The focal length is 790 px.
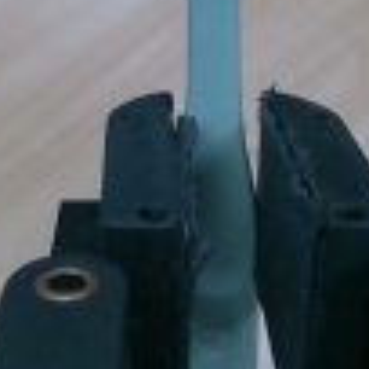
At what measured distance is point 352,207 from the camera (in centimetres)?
8.1

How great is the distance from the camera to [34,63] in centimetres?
39.4

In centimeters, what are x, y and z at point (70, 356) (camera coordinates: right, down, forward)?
(-0.9, 1.4, 6.4)

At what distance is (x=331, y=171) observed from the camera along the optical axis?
0.087 metres

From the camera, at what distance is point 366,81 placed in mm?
383

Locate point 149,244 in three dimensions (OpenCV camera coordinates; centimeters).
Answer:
(-0.4, 0.6, 7.9)

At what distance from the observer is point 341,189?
8.4 cm

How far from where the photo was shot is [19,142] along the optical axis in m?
0.369

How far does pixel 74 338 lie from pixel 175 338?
0.018m

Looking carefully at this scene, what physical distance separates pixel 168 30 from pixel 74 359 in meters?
0.352

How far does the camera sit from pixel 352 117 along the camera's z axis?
0.372 m

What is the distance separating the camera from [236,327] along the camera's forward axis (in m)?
0.097

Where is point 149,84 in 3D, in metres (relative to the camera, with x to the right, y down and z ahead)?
(-0.017, -0.049, 0.385)

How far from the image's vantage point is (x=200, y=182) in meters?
0.096
